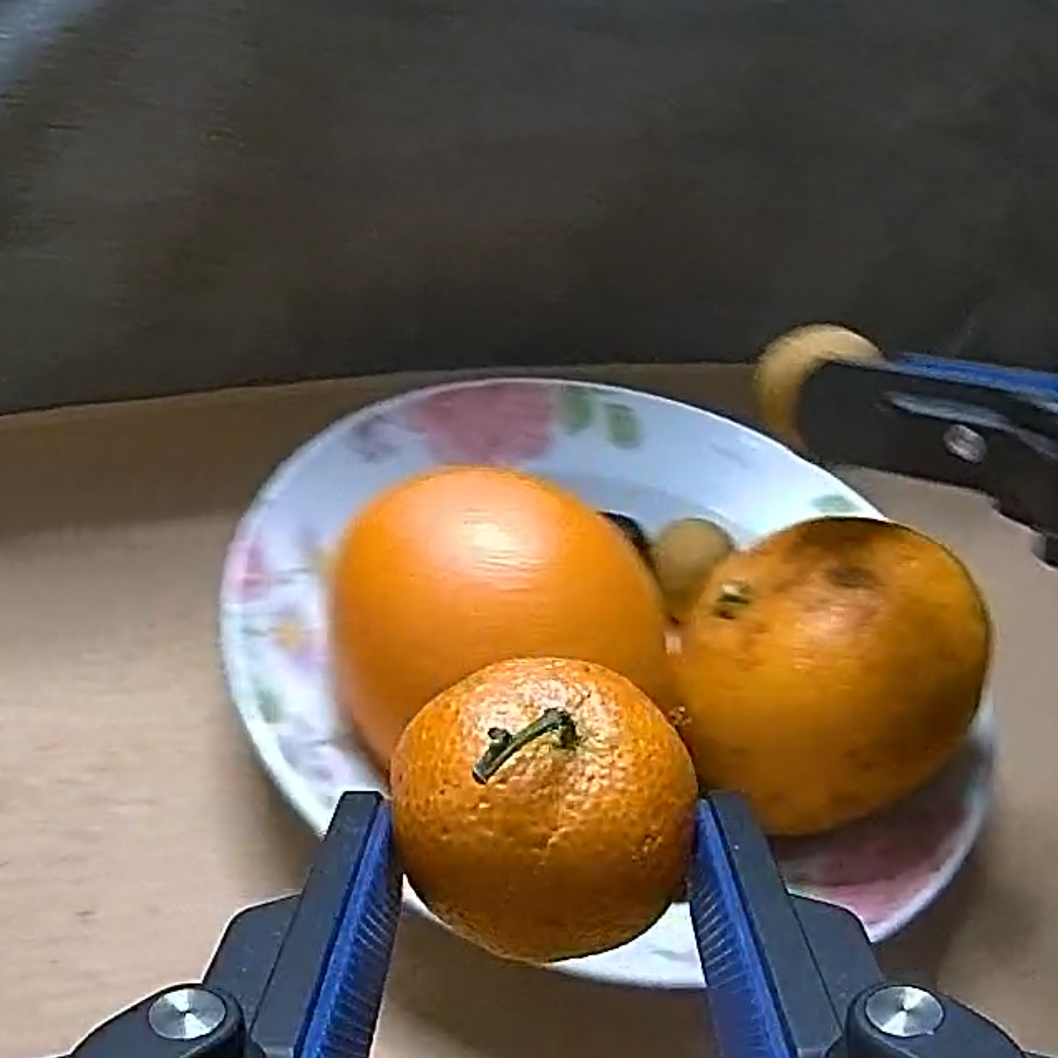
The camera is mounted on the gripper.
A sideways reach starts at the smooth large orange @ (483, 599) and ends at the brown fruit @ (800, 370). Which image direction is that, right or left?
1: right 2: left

1

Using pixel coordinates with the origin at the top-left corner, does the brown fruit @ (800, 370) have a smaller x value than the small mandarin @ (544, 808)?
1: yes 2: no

2

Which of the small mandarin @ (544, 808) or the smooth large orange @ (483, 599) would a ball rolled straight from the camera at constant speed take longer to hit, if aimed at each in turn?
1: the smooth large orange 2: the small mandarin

1

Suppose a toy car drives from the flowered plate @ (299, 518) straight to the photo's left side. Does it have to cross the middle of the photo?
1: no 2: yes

1

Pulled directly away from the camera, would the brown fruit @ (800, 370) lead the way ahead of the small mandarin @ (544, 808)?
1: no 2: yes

2

